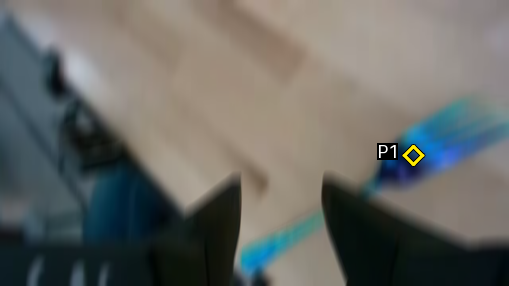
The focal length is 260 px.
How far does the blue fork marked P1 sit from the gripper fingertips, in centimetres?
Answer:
9.3
